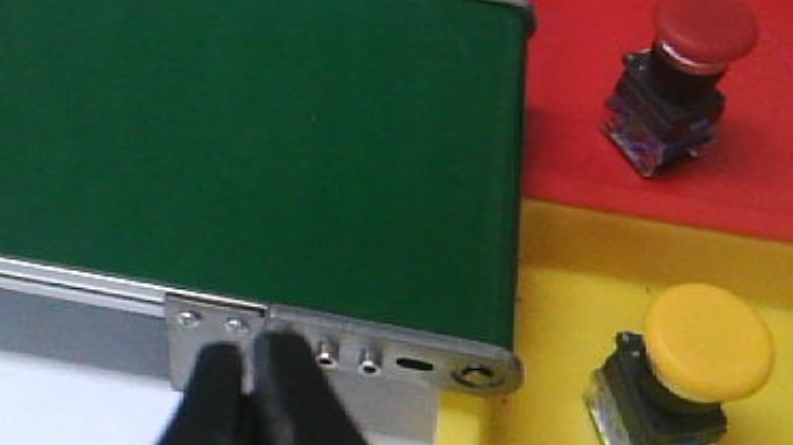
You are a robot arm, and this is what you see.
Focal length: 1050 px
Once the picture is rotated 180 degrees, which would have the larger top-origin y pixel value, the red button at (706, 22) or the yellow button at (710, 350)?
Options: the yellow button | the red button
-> the red button
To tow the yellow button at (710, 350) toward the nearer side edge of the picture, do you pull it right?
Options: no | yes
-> yes
